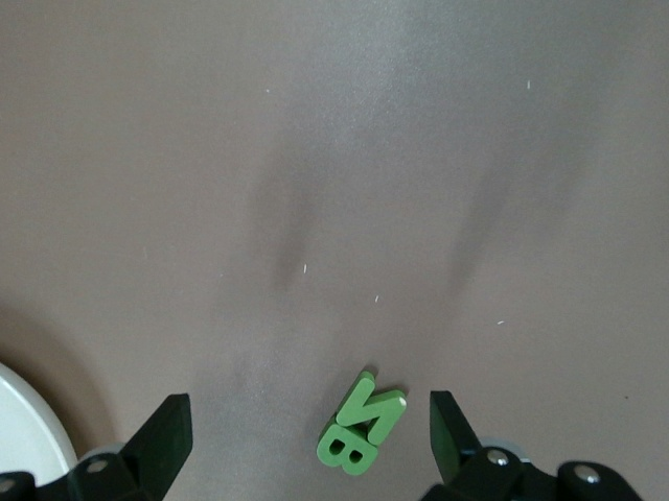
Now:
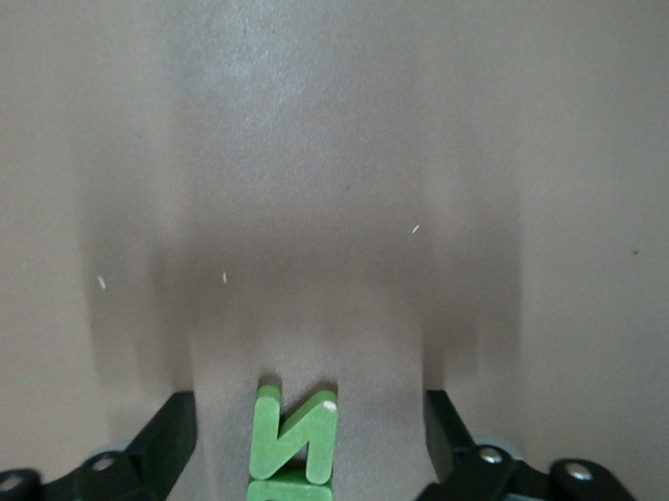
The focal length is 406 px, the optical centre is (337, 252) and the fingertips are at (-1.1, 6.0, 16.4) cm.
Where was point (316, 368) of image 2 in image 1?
[400, 375]
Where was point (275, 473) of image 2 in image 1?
[350, 425]
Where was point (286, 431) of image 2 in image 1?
[369, 404]
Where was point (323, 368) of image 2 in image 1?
[405, 377]
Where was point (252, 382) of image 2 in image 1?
[361, 366]
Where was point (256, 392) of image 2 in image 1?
[359, 373]
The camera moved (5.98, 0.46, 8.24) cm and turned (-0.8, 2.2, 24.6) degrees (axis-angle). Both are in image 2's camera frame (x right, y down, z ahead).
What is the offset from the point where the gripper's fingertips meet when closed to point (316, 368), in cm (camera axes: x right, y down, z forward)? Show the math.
In image 1: (400, 375)
Lens distortion: small
Corrected for the turn = (400, 375) rotated by (0.8, -2.2, -24.6) degrees = (428, 334)
Shift in x = 428 - 316 = 112 px
Pixels from centre = 428 - 337 = 91 px
Depth = (focal length * move right - pixels from centre * move ahead) / shift = (406 * 5.98 - 91 * 8.24) / 112 = (2427.88 - 749.84) / 112 = 1678.04 / 112 = 15.0 cm
Right of the camera = (x - centre x) * depth / focal length = (316 - 337) * 15.0 / 406 = -0.8 cm
Down from the camera = (y - centre y) * depth / focal length = (368 - 252) * 15.0 / 406 = 4.3 cm
Offset = (right, down, depth) - fingertips = (-0.8, 4.3, 15.0) - (-1.1, 6.0, 16.4) = (0.3, -1.7, -1.4) cm
Between the fingers? maybe
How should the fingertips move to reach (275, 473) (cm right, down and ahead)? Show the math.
In image 1: (350, 425)
Lens distortion: small
Corrected for the turn = (350, 425) rotated by (0.8, -2.2, -24.6) degrees = (404, 400)
Shift in x = 404 - 275 = 129 px
Pixels from centre = 404 - 337 = 67 px
Depth = (focal length * move right - pixels from centre * move ahead) / shift = (406 * 5.98 - 67 * 8.24) / 129 = (2427.88 - 552.08) / 129 = 1875.8 / 129 = 14.5 cm
Right of the camera: about -2.2 cm
Down from the camera: about 8.0 cm
Offset = (right, down, depth) - fingertips = (-2.2, 8.0, 14.5) - (-1.1, 6.0, 16.4) = (-1.1, 2.0, -1.9) cm
Between the fingers? no
